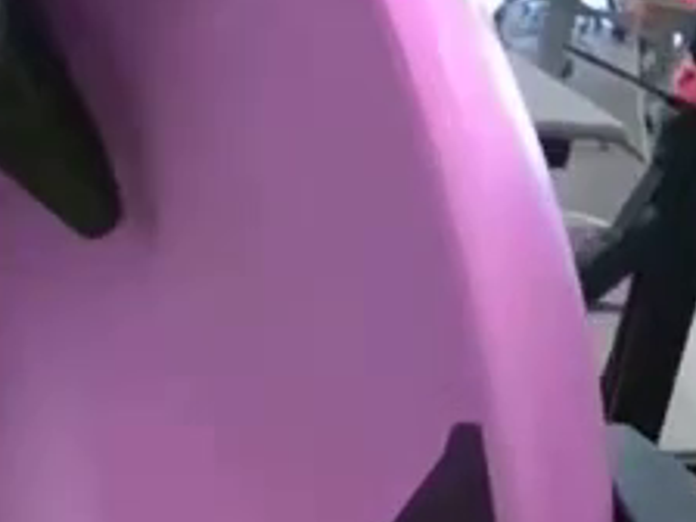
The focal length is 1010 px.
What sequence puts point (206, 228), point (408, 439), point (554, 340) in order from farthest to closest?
1. point (206, 228)
2. point (408, 439)
3. point (554, 340)

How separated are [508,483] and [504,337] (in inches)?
0.42

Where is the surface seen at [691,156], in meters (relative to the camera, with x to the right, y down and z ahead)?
(0.198, -0.060, 0.564)

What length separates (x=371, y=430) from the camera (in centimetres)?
14.0

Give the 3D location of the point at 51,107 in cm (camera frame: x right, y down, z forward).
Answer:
(-5.0, -2.6, 18.3)

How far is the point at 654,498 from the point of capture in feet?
0.27

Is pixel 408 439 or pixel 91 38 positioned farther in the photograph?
pixel 91 38

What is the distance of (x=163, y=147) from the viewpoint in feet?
0.60

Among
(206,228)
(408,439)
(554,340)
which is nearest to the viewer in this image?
(554,340)

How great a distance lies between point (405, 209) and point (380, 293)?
0.01 m

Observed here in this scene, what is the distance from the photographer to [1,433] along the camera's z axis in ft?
0.71

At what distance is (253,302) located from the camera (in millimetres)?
167

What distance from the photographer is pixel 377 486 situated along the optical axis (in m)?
0.14

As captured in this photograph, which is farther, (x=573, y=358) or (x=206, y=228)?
(x=206, y=228)

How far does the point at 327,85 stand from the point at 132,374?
8.5 centimetres

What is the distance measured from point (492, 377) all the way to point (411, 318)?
56 mm

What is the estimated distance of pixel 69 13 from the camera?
18.7cm

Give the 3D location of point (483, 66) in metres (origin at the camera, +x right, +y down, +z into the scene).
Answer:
(0.011, -0.016, 0.083)

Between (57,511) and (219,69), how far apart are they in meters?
0.10

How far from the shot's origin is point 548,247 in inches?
3.14

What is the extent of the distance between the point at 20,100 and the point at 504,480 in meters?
0.14

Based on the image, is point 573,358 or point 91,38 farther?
point 91,38

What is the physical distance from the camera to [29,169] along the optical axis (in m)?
0.19
